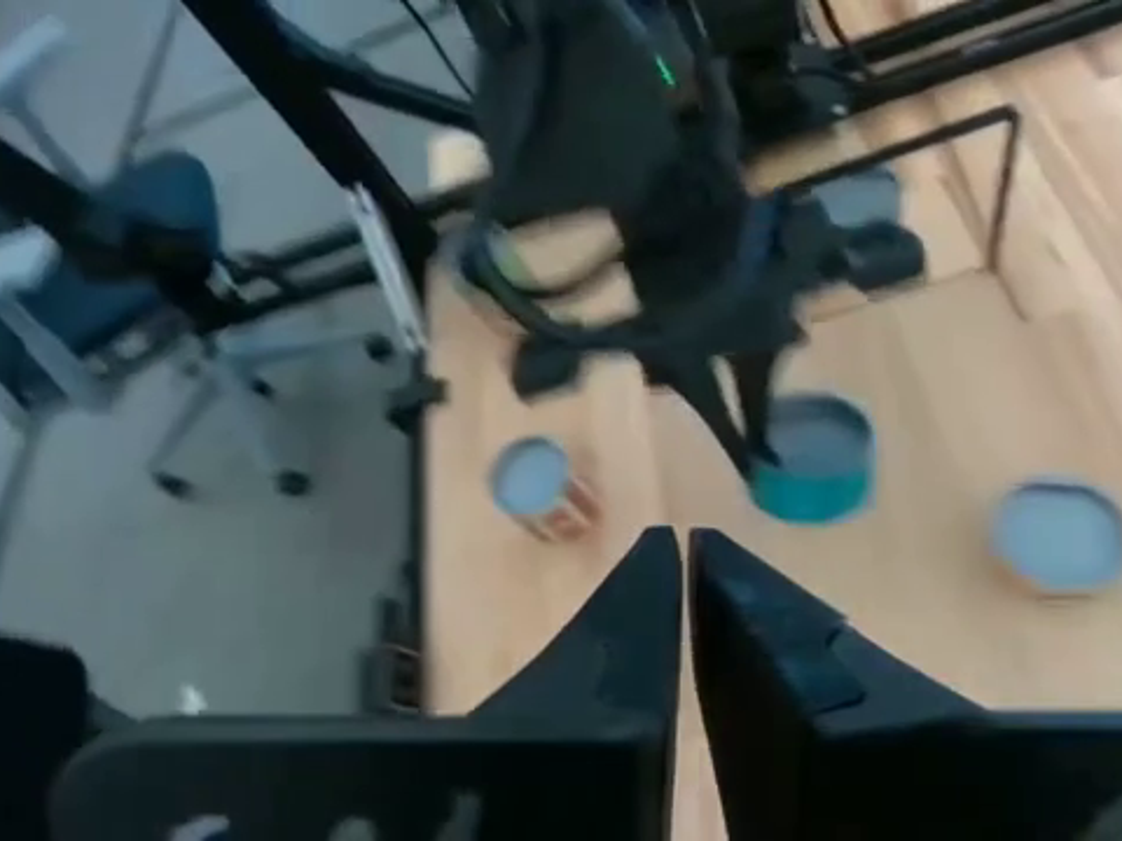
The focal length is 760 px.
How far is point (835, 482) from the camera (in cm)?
35.8
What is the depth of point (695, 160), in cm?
28.3
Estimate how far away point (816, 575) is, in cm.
48.5
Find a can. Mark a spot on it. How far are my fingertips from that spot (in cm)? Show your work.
Where the fingertips would meet: pixel (690, 555), depth ≈ 10.9 cm
Can: pixel (543, 494), depth ≈ 53.5 cm
Forward = object depth - fingertip depth = 53.5 - 10.9 = 42.6 cm
Right of the fingertips ≈ -6.2 cm
Down from the fingertips ≈ 2.9 cm
Distance = √(forward² + right² + down²) = √(42.6² + (-6.2)² + 2.9²) = 43.1 cm
